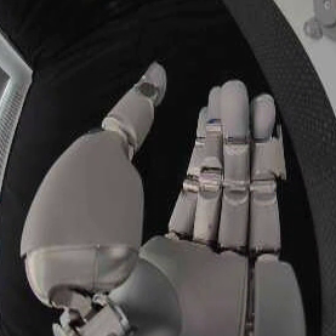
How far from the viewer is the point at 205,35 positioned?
0.863 meters

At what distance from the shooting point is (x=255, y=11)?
24.7cm

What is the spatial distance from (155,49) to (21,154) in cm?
146.0

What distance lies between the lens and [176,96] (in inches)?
32.57

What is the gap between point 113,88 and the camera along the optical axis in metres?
0.987

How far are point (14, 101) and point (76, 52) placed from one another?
957mm

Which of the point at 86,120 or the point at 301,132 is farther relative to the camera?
the point at 86,120

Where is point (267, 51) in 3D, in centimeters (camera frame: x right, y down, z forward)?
(19.8, -17.6, 25.9)

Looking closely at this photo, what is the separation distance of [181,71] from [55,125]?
101.8cm

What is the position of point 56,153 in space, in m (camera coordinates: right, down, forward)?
(-0.804, -0.067, 1.037)

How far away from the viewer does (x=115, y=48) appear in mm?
1068

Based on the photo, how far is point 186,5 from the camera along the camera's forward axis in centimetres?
96.1

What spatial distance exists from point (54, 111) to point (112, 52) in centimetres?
63.6

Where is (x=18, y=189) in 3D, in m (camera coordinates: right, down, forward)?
(-1.282, 0.191, 1.091)

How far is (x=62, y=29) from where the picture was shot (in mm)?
1259

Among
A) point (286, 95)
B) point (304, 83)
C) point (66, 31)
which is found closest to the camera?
point (304, 83)

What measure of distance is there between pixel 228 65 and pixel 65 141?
1.132 meters

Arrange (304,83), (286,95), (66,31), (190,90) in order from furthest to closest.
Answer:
(66,31), (190,90), (286,95), (304,83)

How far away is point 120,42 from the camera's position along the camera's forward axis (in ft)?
3.502

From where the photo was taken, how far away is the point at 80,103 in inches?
41.80

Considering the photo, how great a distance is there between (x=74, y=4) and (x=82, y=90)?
77.3cm

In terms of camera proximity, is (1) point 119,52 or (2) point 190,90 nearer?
(2) point 190,90

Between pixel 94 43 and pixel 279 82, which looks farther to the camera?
pixel 94 43
